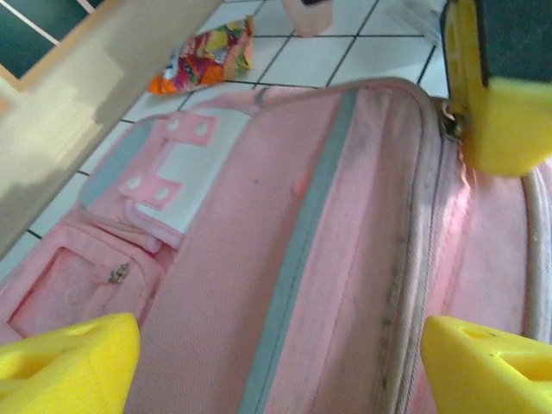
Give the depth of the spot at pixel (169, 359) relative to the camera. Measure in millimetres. 172 millimetres
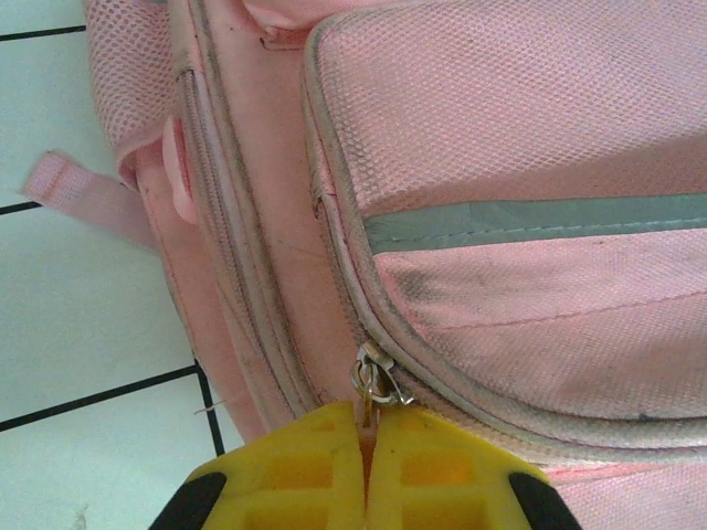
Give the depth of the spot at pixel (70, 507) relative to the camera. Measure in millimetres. 182 millimetres
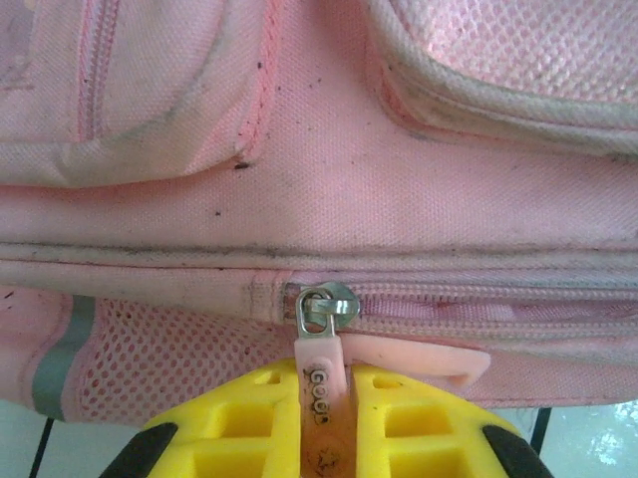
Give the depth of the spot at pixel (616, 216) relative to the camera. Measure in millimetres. 82 millimetres
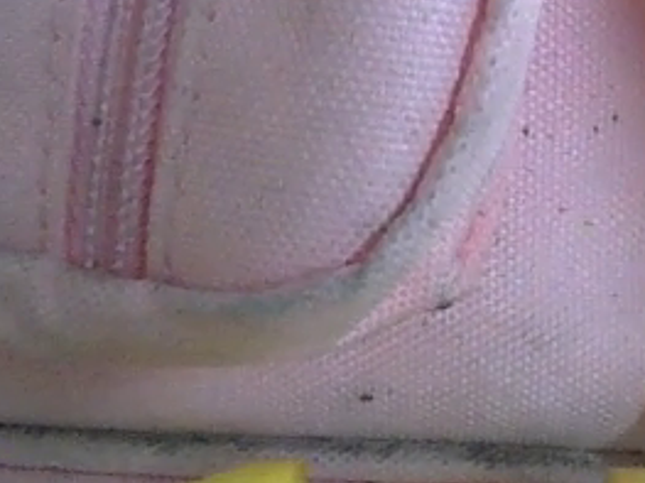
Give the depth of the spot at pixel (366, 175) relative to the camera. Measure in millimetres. 80 millimetres
